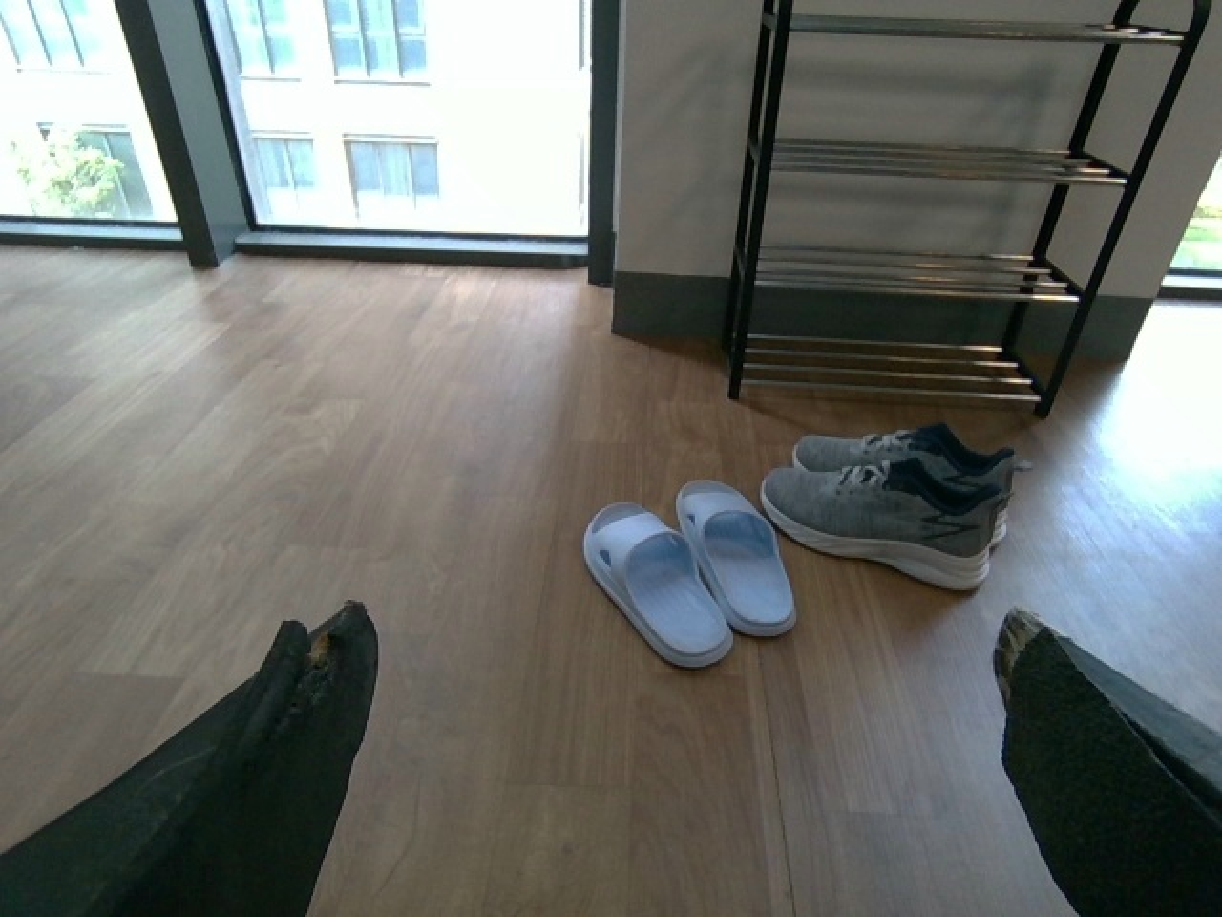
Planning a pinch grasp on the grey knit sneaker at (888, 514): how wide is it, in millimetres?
110 mm
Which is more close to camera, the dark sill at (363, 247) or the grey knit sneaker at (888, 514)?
The grey knit sneaker
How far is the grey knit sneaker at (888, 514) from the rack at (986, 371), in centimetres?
59.8 cm
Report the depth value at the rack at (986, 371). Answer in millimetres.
1281 mm
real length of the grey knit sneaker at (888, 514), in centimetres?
25.1 cm
